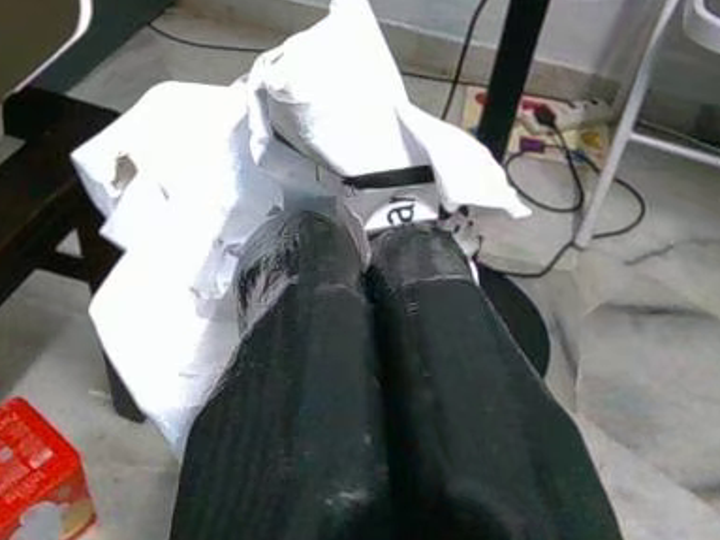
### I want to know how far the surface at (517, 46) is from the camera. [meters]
0.767

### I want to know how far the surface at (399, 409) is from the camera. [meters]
0.066

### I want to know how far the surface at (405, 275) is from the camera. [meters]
0.082

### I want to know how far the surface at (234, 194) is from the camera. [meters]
0.123

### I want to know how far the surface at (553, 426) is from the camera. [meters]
0.065

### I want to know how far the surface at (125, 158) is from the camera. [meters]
0.129

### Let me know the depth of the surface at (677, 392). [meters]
1.041

